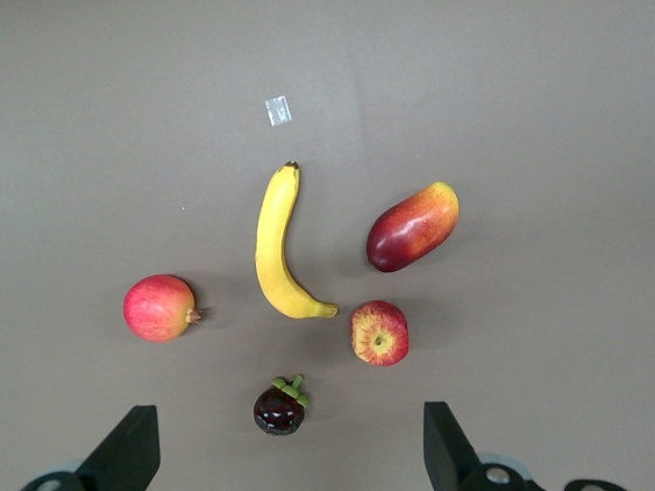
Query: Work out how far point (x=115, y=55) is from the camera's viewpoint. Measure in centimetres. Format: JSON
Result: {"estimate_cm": 50.8}
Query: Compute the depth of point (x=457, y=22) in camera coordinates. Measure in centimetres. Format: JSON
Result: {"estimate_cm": 49.6}
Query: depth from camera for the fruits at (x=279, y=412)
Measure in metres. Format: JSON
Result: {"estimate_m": 0.532}
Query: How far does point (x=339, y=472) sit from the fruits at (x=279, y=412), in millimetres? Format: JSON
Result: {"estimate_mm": 146}
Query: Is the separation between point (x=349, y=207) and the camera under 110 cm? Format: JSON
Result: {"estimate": true}
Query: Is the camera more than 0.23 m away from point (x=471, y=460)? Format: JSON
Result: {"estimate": false}
